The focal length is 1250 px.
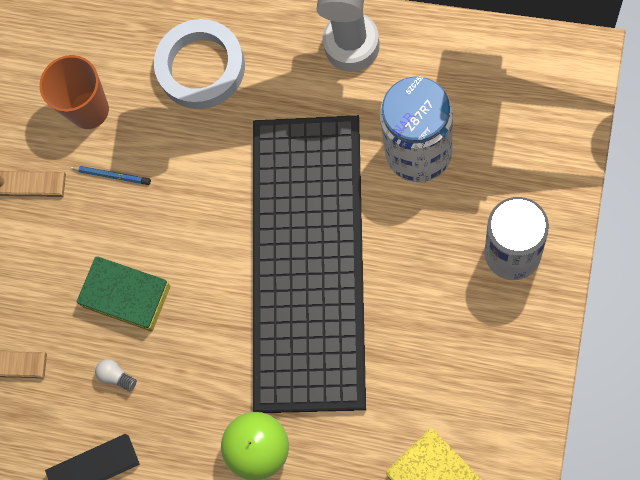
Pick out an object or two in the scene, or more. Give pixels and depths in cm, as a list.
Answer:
- cup (74, 90): 156.3 cm
- jar (417, 129): 136.9 cm

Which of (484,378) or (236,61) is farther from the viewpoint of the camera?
(236,61)

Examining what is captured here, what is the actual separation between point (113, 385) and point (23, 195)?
0.875ft

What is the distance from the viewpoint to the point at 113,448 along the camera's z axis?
56.62 inches

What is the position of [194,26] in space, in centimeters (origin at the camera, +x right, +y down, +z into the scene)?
(-15.7, -26.7, 156.5)

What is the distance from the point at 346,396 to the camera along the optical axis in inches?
56.27

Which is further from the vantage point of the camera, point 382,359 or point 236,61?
point 236,61

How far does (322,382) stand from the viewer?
1436 millimetres

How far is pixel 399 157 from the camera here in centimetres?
143.1

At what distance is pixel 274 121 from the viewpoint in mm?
1531

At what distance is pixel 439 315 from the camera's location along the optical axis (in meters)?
1.461

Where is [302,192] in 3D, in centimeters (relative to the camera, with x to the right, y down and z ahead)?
(-2.1, -5.7, 150.0)

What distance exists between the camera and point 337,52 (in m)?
1.525

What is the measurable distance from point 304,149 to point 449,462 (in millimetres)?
412

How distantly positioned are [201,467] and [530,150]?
0.540m

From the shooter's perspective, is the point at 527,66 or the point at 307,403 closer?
the point at 307,403

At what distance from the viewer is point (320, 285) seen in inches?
57.76

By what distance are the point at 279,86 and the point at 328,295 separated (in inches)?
11.00
